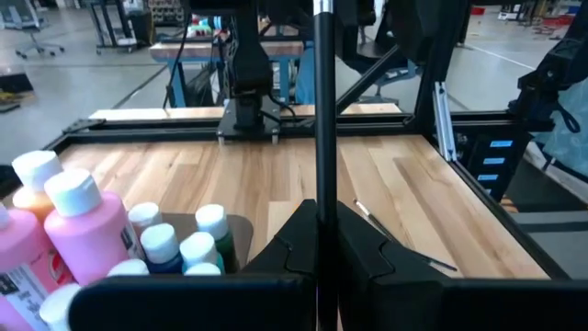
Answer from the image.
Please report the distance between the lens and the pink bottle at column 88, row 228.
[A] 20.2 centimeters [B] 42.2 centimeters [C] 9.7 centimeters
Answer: A
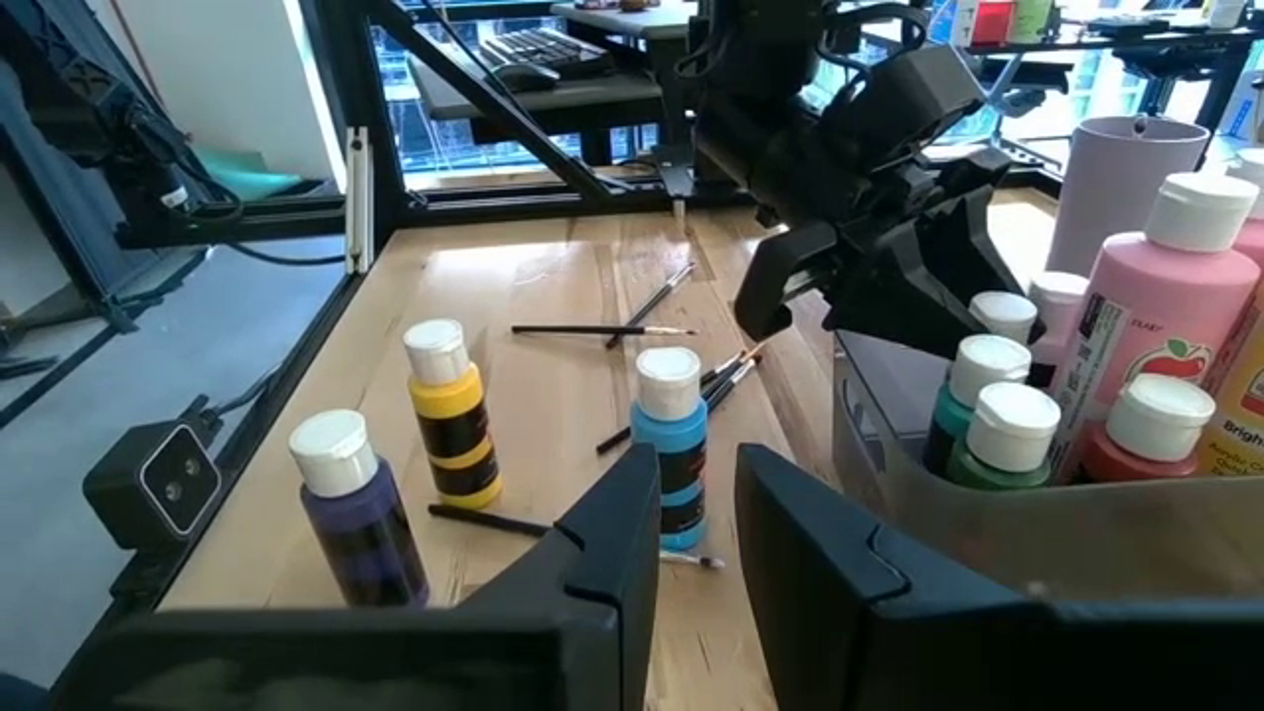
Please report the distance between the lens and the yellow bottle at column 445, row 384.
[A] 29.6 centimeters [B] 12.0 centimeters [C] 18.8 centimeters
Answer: A
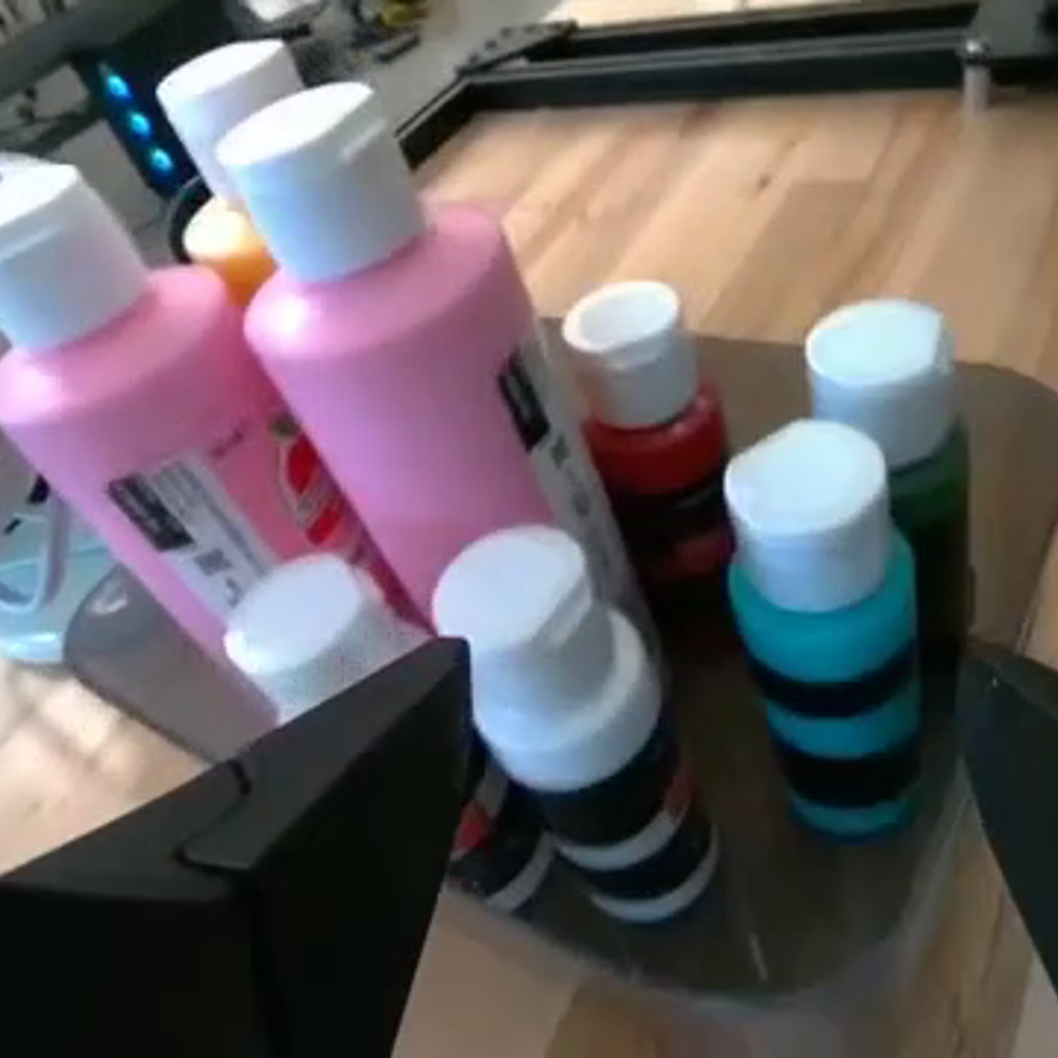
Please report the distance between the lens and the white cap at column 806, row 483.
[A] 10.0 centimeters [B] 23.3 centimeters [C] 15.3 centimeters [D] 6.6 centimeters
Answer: C
